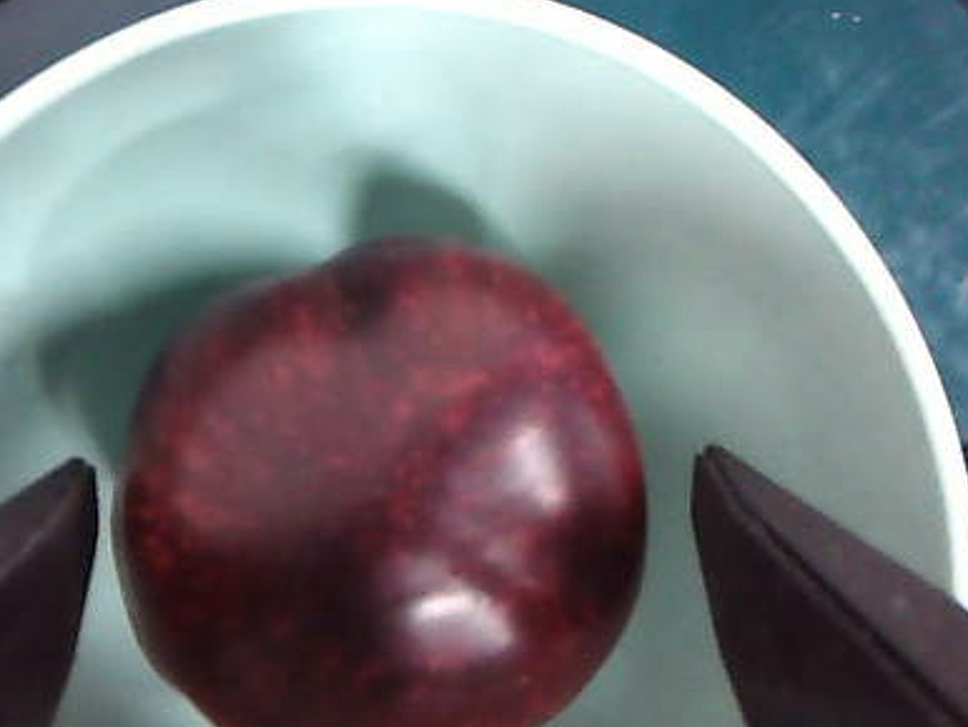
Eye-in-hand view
The planar move that aligns the end effector with the bowl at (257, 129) is 0.019 m left and 0.030 m up.
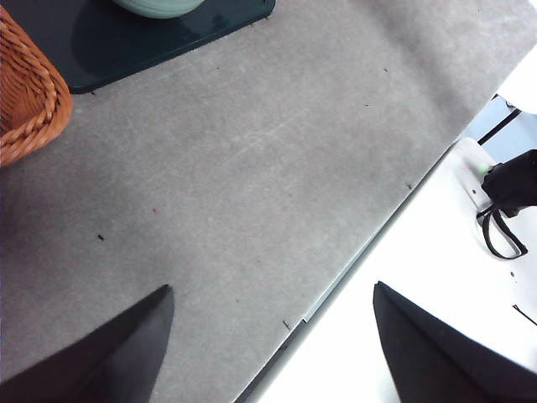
The planar move that aligns the end effector with the wicker basket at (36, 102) is 0.150 m left and 0.045 m up.
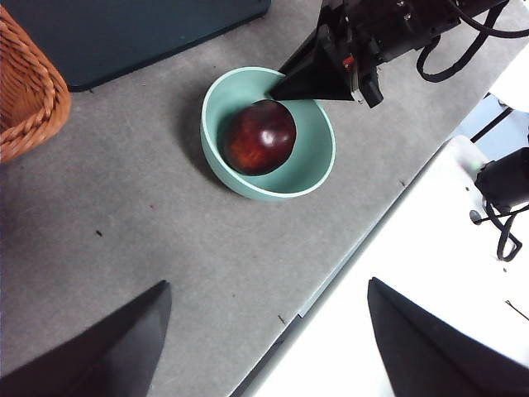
The planar move that aligns the end effector with the bowl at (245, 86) is 0.024 m left and 0.048 m up.
